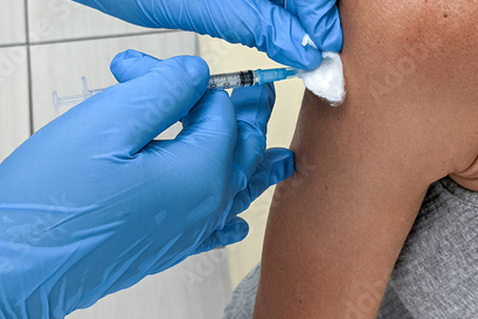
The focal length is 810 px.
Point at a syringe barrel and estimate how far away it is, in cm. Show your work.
Location: (231, 81)
Edges: (208, 83), (255, 78)
Size in pixels = √((255 - 208)² + (83 - 78)²) = 47 px
Real size ≈ 2.3 cm
Distance = focal length × real size / size in pixels = 810 × 2.3 / 47 = 39.6 cm
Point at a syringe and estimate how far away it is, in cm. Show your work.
Location: (212, 84)
Edges: (55, 101), (300, 73)
Size in pixels = √((300 - 55)² + (101 - 73)²) = 247 px
Real size ≈ 11.9 cm
Distance = focal length × real size / size in pixels = 810 × 11.9 / 247 = 39.0 cm
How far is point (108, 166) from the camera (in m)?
0.35
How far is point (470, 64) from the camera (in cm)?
33.3
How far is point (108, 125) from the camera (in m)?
0.36
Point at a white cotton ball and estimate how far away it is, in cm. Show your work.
Location: (326, 77)
Edges: (307, 35), (338, 105)
Size in pixels = √((338 - 307)² + (105 - 35)²) = 77 px
Real size ≈ 3.4 cm
Distance = focal length × real size / size in pixels = 810 × 3.4 / 77 = 35.8 cm
